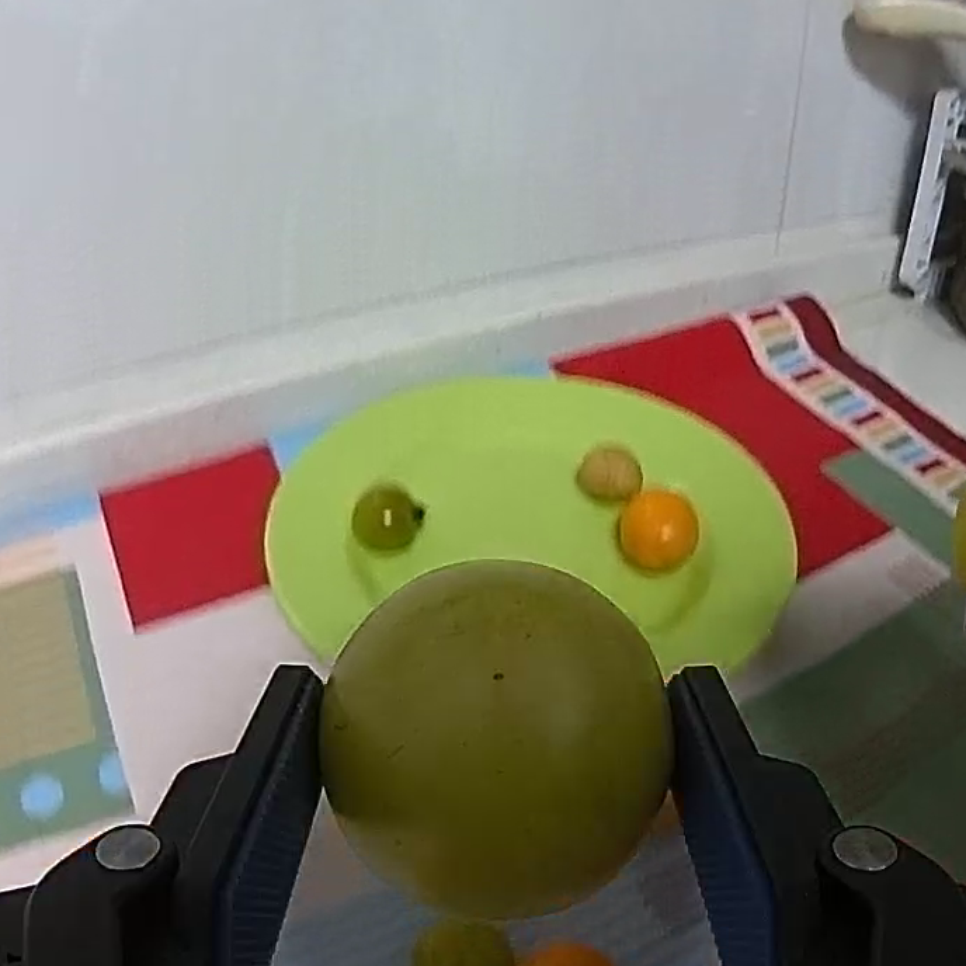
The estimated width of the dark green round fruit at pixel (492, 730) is four centimetres.
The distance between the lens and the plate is forty-one centimetres.
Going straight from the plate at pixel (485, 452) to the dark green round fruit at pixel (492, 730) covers thirty-two centimetres.
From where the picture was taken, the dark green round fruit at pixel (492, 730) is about nine centimetres away.
